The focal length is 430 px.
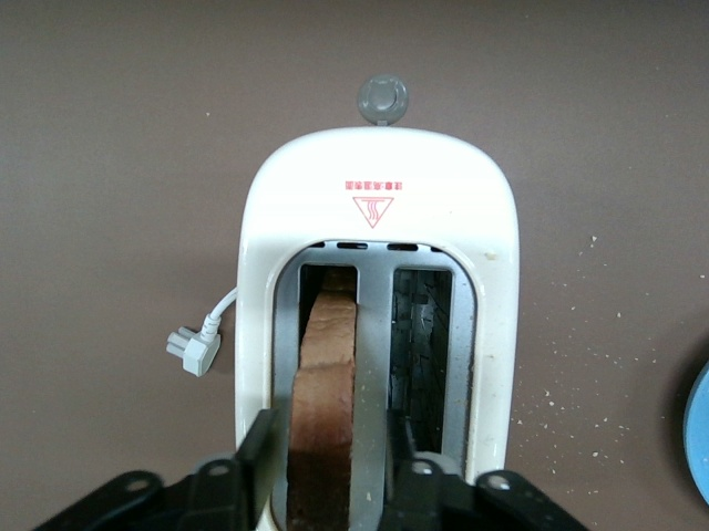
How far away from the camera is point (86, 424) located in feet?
1.24

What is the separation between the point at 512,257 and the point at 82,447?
0.40 meters

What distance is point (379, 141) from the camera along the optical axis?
180 millimetres

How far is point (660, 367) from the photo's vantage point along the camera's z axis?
34.1cm

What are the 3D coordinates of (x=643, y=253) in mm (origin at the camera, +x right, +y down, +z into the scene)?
(222, -13, 332)

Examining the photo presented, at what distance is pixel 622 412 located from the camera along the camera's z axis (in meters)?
0.35

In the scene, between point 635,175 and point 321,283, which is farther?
point 635,175

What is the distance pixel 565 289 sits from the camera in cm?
33.9

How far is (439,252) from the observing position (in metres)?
0.18

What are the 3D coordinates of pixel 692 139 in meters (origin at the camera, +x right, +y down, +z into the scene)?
(0.253, -0.099, 0.321)

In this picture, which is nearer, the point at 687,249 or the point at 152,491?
the point at 152,491

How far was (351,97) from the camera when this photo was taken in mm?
334

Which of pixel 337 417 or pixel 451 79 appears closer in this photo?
pixel 337 417

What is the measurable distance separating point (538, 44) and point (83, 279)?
0.41 metres

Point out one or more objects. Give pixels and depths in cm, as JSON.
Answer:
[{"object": "toaster", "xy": [373, 398], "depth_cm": 19.5}]

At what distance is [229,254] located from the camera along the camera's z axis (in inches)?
13.88

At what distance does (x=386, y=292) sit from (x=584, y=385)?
0.812 feet

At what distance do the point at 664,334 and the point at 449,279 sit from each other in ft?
0.84
